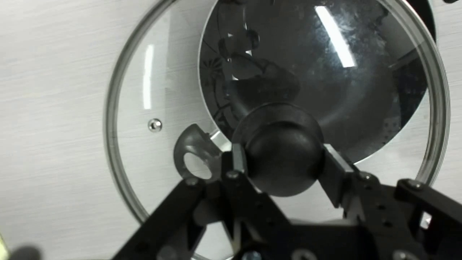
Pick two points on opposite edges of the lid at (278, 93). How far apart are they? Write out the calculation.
Actual span ≈ 25.3 cm
Edges: (105, 117), (443, 71)
Apparent span = √((443 - 105)² + (117 - 71)²) = 341 px
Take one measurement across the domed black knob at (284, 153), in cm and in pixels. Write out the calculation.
Actual span ≈ 6.0 cm
Edges: (263, 106), (302, 191)
Apparent span = √((302 - 263)² + (191 - 106)²) = 94 px
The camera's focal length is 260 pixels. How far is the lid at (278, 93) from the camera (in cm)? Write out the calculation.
Depth = focal length · actual span / apparent span = 260 · 25.3 / 341 = 19.3 cm
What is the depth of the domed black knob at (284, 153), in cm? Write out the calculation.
Depth = focal length · actual span / apparent span = 260 · 6.0 / 94 = 16.6 cm
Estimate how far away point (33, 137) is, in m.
0.460
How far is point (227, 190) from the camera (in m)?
0.114
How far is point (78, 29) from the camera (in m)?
0.396
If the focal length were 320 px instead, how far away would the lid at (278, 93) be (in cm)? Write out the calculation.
Depth = focal length · actual span / apparent span = 320 · 25.3 / 341 = 23.7 cm
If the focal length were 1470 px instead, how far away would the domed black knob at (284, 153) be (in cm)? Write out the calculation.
Depth = focal length · actual span / apparent span = 1470 · 6.0 / 94 = 93.8 cm
